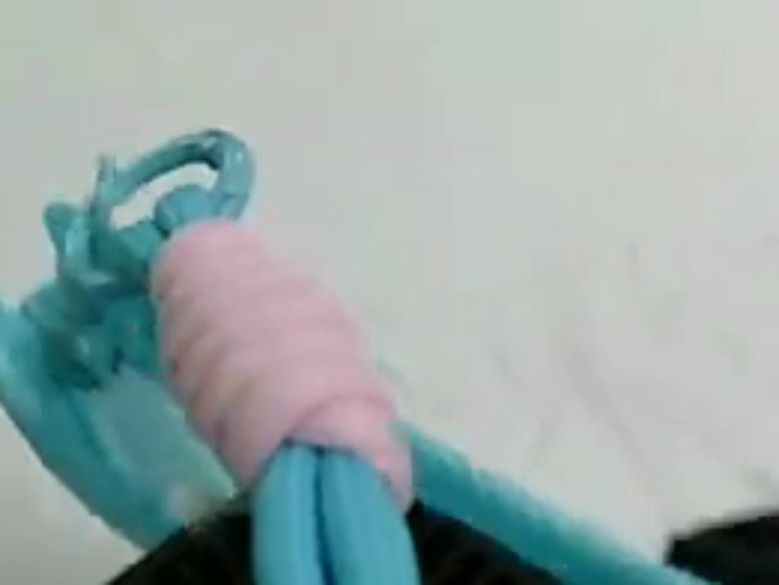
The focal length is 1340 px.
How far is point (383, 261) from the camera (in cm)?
40.5
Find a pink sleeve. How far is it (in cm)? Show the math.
Position in the image: (267, 359)
Endpoints: (197, 431), (353, 326)
Span in pixels = √((353 − 197)² + (431 − 326)²) = 188 px
Real span ≈ 1.8 cm
Distance = focal length × real span ÷ span in pixels = 1340 × 1.8 ÷ 188 = 12.8 cm
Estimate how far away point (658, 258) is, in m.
0.399
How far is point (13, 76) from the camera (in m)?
0.449
